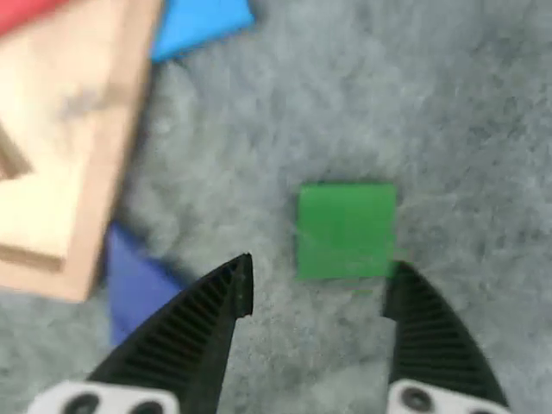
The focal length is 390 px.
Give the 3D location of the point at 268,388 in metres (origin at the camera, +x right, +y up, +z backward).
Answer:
(-0.001, -0.080, -0.168)

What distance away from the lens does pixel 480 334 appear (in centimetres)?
17.2

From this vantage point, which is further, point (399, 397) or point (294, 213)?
point (294, 213)

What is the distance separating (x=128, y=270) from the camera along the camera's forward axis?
142mm

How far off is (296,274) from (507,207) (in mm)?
89

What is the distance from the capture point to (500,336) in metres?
0.173

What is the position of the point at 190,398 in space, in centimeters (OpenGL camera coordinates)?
(-1.6, -3.8, -7.6)

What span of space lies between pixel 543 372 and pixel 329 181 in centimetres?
14.0

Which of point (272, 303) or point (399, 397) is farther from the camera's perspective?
point (272, 303)

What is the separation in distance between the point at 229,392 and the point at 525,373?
0.135m

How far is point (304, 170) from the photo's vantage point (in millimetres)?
147

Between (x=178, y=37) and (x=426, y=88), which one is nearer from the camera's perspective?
(x=178, y=37)

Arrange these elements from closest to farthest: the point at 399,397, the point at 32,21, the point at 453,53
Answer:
1. the point at 399,397
2. the point at 32,21
3. the point at 453,53

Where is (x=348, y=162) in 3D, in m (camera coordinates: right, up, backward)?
(0.029, 0.015, -0.147)

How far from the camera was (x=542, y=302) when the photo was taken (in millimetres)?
171

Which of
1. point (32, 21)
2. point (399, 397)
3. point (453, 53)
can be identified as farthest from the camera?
point (453, 53)

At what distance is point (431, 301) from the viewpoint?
4.04 inches

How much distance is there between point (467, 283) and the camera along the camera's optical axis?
16.5 cm

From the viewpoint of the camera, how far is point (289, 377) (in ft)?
0.550

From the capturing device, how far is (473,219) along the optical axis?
0.519 ft

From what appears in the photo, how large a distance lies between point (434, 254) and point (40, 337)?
15.8cm

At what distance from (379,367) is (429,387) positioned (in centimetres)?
10.6

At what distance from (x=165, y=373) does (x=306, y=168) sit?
89 mm
